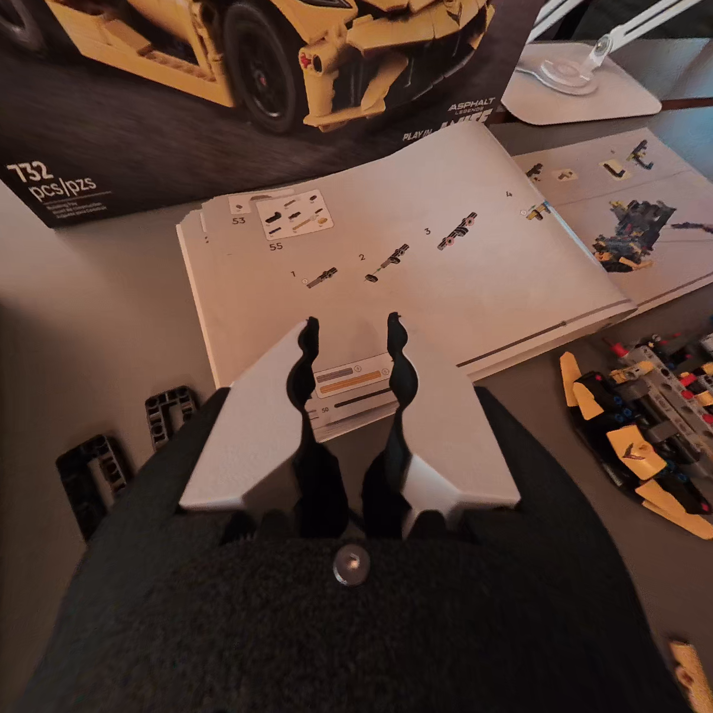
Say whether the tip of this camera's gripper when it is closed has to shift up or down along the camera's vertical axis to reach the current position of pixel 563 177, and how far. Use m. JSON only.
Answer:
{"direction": "up", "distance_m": 0.163}

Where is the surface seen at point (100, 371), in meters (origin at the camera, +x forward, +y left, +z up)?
(0.177, 0.152, -0.009)

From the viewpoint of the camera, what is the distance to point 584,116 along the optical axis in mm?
350

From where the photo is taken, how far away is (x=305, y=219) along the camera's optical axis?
0.239m

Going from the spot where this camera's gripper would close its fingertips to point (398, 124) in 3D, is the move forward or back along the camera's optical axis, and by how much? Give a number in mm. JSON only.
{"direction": "forward", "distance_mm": 99}

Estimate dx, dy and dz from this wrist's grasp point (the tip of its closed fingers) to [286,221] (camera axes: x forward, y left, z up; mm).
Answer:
(85, 55, 93)

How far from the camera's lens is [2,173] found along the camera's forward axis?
17.5 centimetres

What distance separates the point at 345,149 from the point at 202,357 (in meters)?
0.205

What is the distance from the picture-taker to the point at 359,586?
0.155 ft

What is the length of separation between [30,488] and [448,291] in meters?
0.263

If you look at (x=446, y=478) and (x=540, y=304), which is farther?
(x=540, y=304)

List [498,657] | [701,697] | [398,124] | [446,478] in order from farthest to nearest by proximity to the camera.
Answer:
[398,124]
[701,697]
[446,478]
[498,657]

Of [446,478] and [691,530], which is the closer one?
[446,478]

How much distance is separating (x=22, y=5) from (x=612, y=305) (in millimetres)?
337

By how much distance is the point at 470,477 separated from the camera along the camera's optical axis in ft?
0.223

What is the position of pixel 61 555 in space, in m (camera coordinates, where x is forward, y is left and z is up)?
(0.141, 0.139, -0.094)

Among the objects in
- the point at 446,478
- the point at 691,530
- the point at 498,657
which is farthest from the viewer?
the point at 691,530

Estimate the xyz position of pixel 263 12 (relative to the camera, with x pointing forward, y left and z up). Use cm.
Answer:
(16.5, 5.1, 18.9)

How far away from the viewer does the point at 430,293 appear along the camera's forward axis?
21.5 cm

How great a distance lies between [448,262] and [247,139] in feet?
0.555

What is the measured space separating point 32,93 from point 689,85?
72.7cm

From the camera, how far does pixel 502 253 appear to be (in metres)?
0.211

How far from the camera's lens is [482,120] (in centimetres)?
28.5

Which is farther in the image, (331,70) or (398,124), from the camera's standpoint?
(398,124)

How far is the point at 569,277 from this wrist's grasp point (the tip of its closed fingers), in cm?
15.2

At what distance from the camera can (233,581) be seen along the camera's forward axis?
4.8cm

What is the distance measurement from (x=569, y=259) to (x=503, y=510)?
0.667ft
